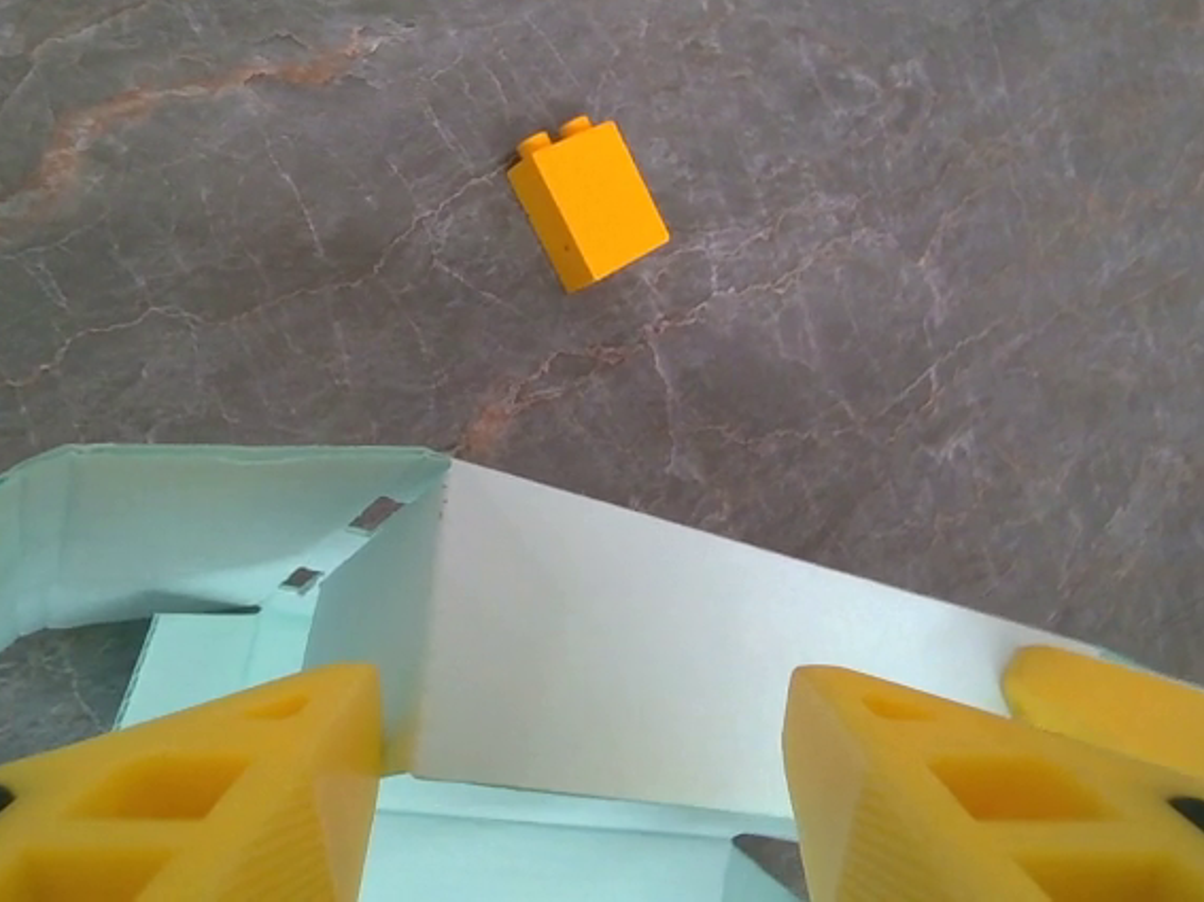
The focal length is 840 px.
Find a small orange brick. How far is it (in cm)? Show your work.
Location: (589, 202)
Edges: (555, 138), (620, 269)
Size in the image = √((620 − 555)² + (269 − 138)²) = 146 px
True size ≈ 4.0 cm
Depth = focal length × true size ÷ size in the image = 840 × 4.0 ÷ 146 = 23.0 cm
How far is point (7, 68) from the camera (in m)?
0.172
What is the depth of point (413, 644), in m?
0.098
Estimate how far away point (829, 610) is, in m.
0.134
